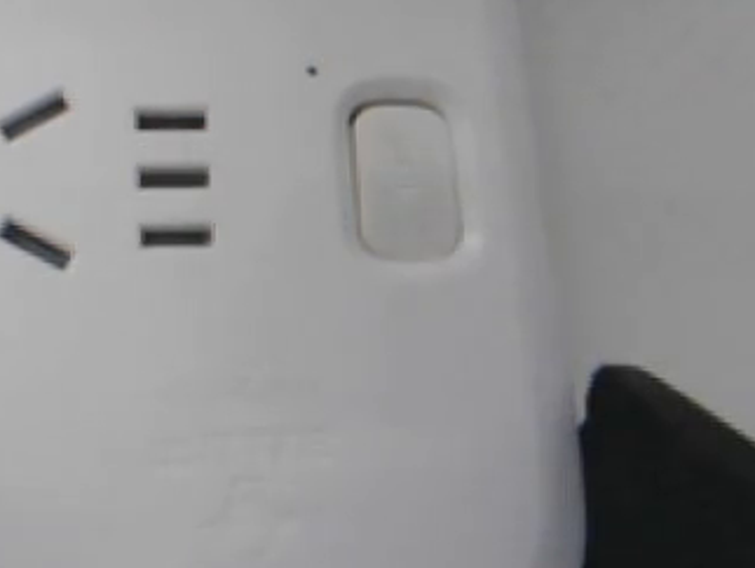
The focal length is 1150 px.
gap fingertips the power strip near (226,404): 12 mm.
